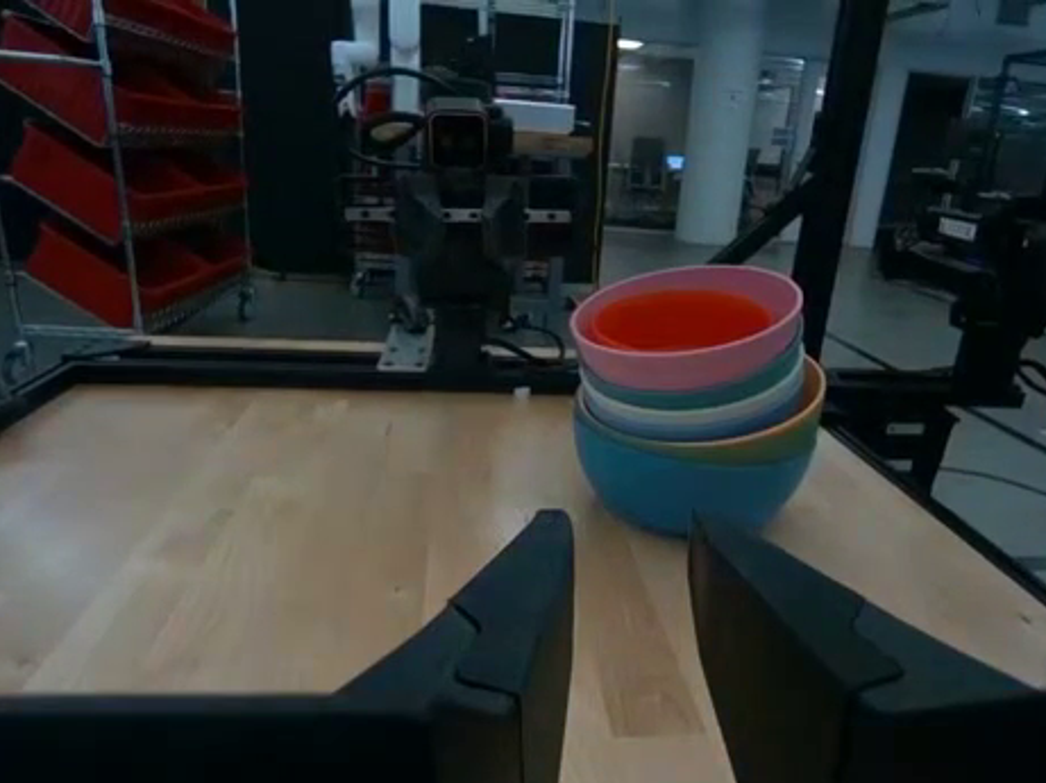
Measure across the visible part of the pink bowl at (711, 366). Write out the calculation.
True span ≈ 14.4 cm
Edges: (572, 327), (797, 327)
Span in pixels = 797 - 572 = 225 px
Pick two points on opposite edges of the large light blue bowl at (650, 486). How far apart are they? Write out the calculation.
True span ≈ 13.4 cm
Edges: (583, 469), (785, 499)
Span in pixels = √((785 - 583)² + (499 - 469)²) = 204 px
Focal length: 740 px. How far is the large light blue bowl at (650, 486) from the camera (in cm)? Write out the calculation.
Distance = focal length · true span / span in pixels = 740 · 13.4 / 204 = 48.6 cm
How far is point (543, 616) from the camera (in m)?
0.07
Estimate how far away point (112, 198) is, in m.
2.64
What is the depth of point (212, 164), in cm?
348.0
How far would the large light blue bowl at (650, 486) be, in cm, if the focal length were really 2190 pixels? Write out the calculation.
Distance = focal length · true span / span in pixels = 2190 · 13.4 / 204 = 143.9 cm
